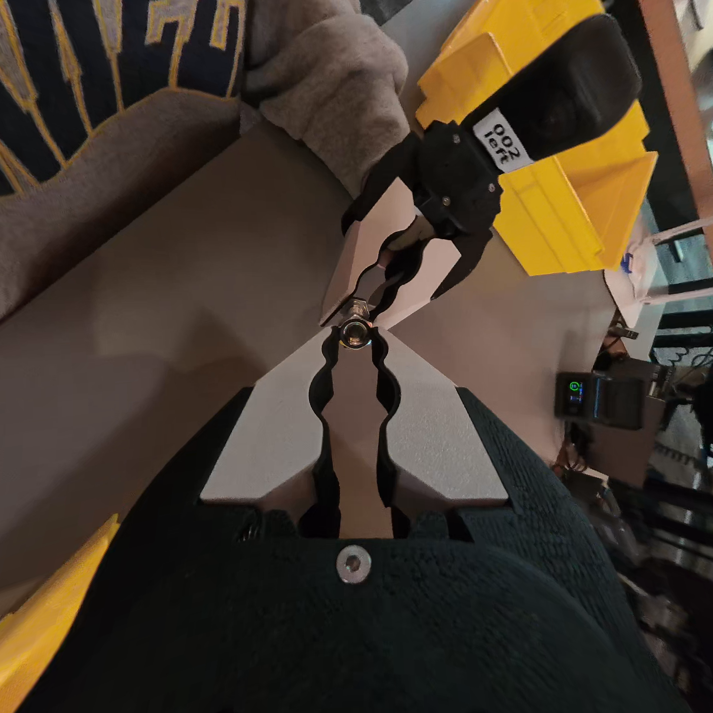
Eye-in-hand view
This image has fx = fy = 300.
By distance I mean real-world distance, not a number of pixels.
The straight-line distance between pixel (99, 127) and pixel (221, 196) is 8.7 centimeters.
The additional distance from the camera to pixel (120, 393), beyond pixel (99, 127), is 5.1 centimeters.
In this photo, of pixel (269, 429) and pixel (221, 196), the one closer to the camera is pixel (269, 429).
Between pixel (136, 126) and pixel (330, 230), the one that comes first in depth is pixel (136, 126).
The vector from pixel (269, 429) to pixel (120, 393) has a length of 18.5 centimeters.
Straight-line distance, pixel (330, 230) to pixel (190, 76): 13.7 centimeters.
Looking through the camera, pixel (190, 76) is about 17.3 centimeters away.
